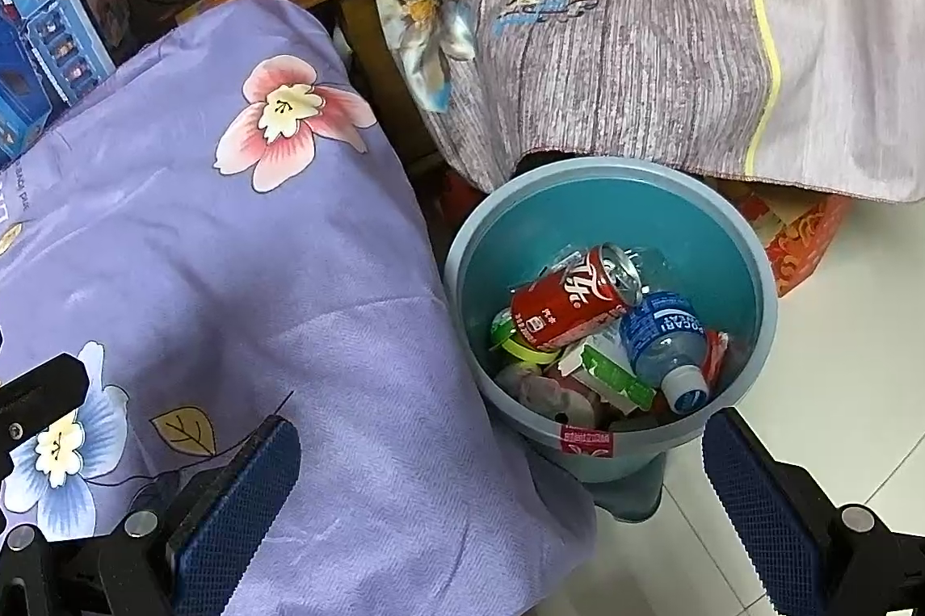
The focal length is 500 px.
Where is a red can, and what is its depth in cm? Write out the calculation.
Pixel: (569, 303)
Edges: (519, 331), (634, 267)
Size in the image = √((634 - 519)² + (331 - 267)²) = 132 px
Actual size ≈ 10.2 cm
Depth = focal length × actual size / size in the image = 500 × 10.2 / 132 = 38.6 cm
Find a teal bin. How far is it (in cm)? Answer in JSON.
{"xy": [590, 201], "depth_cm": 40.6}
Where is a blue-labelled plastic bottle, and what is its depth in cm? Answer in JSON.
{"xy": [662, 336], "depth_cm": 33.9}
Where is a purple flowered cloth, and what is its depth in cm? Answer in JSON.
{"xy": [218, 234], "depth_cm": 31.3}
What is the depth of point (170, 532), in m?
0.061
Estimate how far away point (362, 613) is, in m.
0.177
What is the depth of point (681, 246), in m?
0.395
